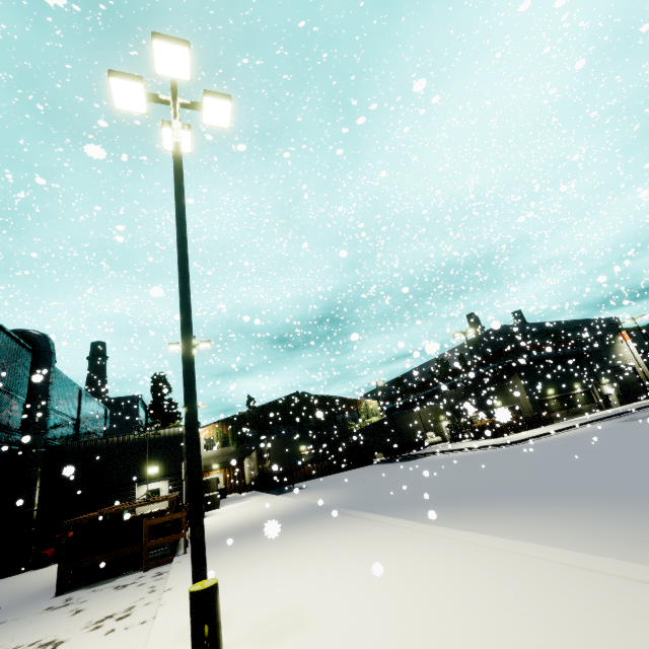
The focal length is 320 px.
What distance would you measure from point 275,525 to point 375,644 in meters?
1.53

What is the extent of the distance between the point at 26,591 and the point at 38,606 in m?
3.07

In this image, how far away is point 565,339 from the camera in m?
39.2

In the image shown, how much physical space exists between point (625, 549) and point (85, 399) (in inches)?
1253

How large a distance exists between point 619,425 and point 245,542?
23986 millimetres

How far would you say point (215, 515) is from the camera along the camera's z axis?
17438 mm

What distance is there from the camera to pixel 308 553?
6992 millimetres

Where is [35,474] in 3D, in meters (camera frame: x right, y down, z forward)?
(-13.32, 6.90, 14.98)

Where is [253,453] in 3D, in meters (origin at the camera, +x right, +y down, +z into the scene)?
(-6.88, 12.45, 31.25)

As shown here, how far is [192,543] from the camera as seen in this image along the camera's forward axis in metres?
4.12

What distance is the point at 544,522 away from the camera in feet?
21.4

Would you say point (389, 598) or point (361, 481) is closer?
point (389, 598)

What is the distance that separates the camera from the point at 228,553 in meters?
8.55

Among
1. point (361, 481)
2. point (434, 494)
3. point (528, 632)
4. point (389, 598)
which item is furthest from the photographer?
point (361, 481)

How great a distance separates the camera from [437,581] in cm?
440

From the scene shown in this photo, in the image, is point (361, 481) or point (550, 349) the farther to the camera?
point (361, 481)

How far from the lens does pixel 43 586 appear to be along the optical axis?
10195 mm

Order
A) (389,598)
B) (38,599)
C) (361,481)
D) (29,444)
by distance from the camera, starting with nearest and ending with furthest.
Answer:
(389,598), (38,599), (29,444), (361,481)

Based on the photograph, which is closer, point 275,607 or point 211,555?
point 275,607

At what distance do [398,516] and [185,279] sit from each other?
8.96 meters

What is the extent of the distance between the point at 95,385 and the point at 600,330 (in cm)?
7604

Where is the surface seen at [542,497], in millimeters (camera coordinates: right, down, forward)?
(5619, 4466, 8383)

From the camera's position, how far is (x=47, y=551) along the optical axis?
1416 cm
